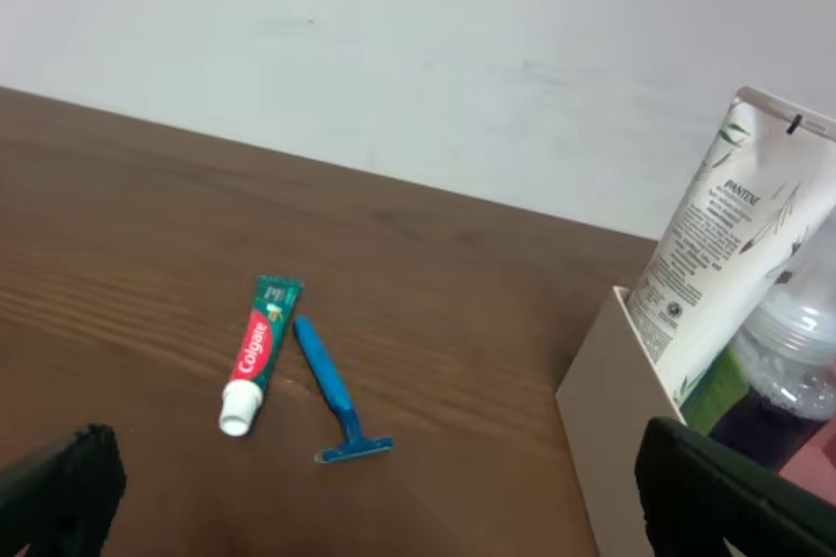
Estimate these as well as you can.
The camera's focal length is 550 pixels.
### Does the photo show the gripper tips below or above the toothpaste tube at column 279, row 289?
Below.

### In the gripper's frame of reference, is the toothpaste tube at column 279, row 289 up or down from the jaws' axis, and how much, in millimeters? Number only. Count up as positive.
-119

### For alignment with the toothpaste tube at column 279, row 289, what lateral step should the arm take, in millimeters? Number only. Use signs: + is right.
-63

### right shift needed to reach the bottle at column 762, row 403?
Yes.

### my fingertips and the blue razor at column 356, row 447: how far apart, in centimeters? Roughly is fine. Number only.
21

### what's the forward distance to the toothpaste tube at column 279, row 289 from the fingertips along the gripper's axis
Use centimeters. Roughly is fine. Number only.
27

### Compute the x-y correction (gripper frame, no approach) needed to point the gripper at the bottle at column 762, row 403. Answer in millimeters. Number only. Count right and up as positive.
(188, -103)

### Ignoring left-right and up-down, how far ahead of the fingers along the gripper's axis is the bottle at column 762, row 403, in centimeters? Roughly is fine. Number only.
13

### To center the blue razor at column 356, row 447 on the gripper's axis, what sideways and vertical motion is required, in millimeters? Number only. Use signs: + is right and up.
(-5, -148)

